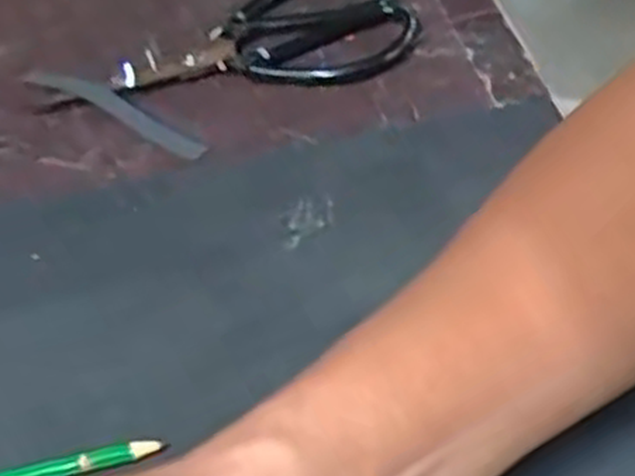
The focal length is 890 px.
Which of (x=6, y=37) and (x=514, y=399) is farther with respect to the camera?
(x=6, y=37)

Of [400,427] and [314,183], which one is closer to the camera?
[400,427]

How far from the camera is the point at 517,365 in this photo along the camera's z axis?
0.887 ft

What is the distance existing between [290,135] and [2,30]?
0.232m

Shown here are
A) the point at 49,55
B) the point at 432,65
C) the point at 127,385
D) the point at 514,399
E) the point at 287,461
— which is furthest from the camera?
the point at 49,55

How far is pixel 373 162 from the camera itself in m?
0.458

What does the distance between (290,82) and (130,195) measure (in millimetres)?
117

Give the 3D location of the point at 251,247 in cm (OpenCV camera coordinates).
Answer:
(-3.0, 0.4, 42.2)

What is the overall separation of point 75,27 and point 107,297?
240 millimetres

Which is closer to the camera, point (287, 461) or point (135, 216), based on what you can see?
point (287, 461)

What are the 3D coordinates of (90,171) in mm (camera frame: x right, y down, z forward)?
(-118, -35, 487)

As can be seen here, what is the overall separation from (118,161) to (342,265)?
0.150 m

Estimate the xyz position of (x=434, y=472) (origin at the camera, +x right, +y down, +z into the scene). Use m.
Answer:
(0.035, 0.071, 0.267)

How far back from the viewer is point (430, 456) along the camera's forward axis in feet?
0.864

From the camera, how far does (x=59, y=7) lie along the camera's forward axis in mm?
595

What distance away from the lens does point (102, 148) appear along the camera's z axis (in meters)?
0.500

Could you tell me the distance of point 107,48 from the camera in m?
0.579

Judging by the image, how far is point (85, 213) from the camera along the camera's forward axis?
45.3 cm

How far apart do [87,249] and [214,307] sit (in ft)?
0.256

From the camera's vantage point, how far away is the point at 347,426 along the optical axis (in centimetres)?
24.9

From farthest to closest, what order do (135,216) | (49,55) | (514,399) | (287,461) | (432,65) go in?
(49,55) > (432,65) > (135,216) > (514,399) > (287,461)

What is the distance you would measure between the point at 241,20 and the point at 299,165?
137 millimetres

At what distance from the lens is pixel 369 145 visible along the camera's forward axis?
467mm
